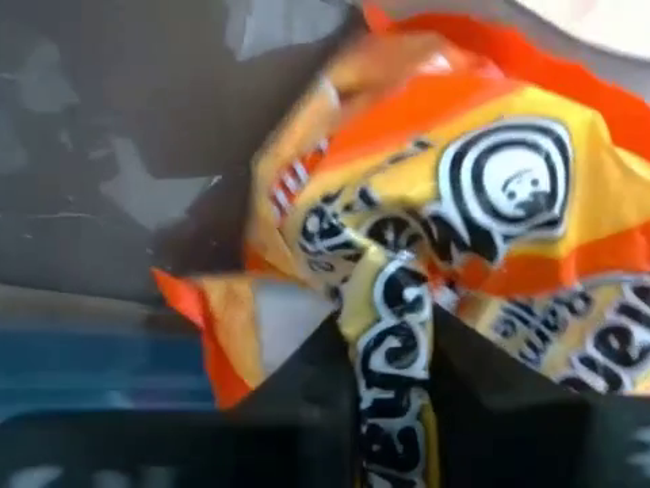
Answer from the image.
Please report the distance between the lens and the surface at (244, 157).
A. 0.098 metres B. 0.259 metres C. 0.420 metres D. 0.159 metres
D
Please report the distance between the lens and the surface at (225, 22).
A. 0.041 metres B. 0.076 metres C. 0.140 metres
C
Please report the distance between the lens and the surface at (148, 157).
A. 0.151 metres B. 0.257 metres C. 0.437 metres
A
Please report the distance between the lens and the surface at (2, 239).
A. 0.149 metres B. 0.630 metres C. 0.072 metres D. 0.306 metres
A
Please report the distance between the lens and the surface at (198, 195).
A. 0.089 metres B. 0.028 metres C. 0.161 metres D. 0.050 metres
C
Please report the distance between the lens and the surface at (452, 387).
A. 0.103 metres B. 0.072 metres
B
